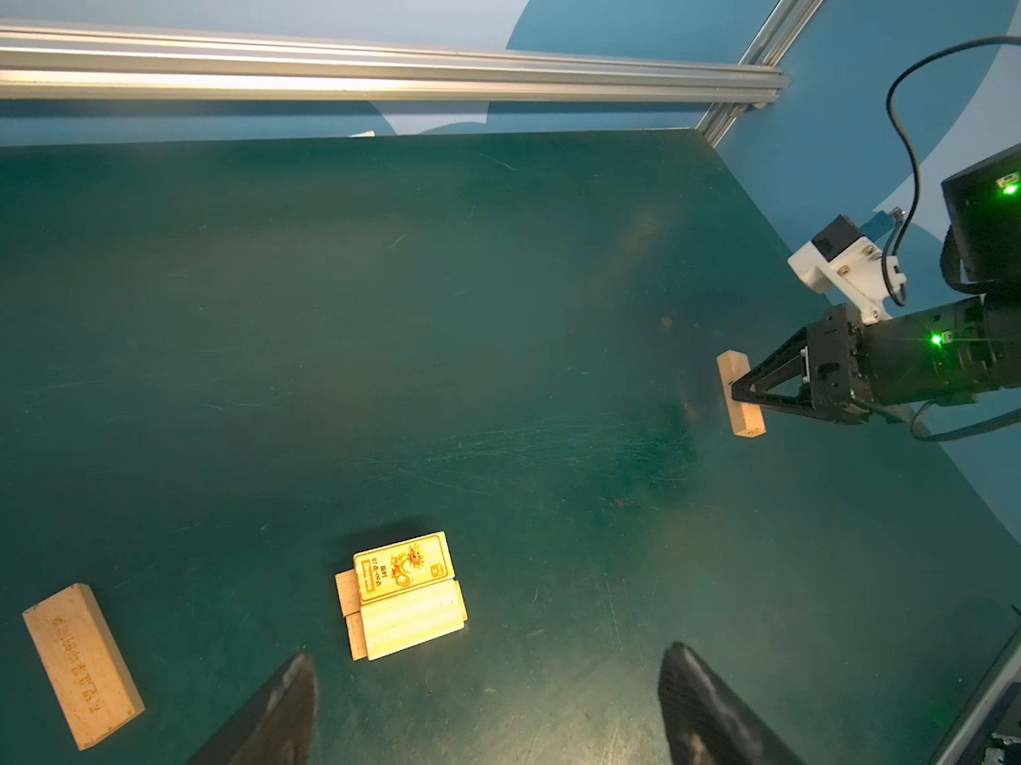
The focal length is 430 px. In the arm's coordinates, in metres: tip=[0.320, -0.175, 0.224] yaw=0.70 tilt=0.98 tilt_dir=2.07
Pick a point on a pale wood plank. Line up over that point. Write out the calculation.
Pale wood plank: at (740, 411)
Where the gripper would land: (387, 671)
Gap right in the picture ≈ 0.284 m
Gap up in the picture ≈ 0.186 m
Picture right, in the arm's axes = (cos(yaw), sin(yaw)) = (cos(0.70), sin(0.70)) = (0.765, 0.644)
Picture up, in the arm's axes = (-sin(yaw), cos(yaw)) = (-0.644, 0.765)
Move = gap right × picture right + gap up × picture up = 0.284 × (0.765, 0.644) + 0.186 × (-0.644, 0.765) = (0.097, 0.325) m
Target = tip + move = (0.320, -0.175) + (0.097, 0.325) = (0.417, 0.150) m
Length of the move = √(0.097² + 0.325²) = 0.339 m
Lined up to begin with (within 0.02 m)? 0.339 ≥ 0.02, so no
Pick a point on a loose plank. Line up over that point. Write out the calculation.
Loose plank: at (80, 662)
Where the gripper would land: (387, 671)
Gap right in the picture ≈ -0.162 m
Gap up in the picture ≈ 0.006 m
Picture right, in the arm's axes = (cos(yaw), sin(yaw)) = (cos(0.70), sin(0.70)) = (0.765, 0.644)
Picture up, in the arm's axes = (-sin(yaw), cos(yaw)) = (-0.644, 0.765)
Move = gap right × picture right + gap up × picture up = -0.162 × (0.765, 0.644) + 0.006 × (-0.644, 0.765) = (-0.128, -0.100) m
Target = tip + move = (0.320, -0.175) + (-0.128, -0.100) = (0.192, -0.275) m
Length of the move = √((-0.128)² + (-0.100)²) = 0.162 m
Lined up to begin with (within 0.02 m)? 0.162 ≥ 0.02, so no
